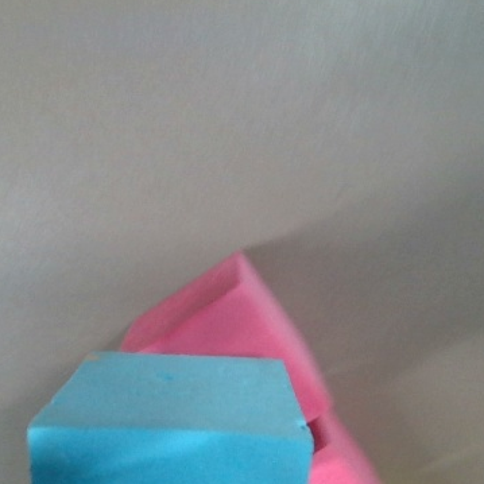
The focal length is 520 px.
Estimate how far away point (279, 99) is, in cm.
22.0
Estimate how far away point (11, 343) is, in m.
0.251
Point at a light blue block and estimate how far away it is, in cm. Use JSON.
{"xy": [170, 460], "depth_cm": 10.9}
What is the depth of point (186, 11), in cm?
21.2
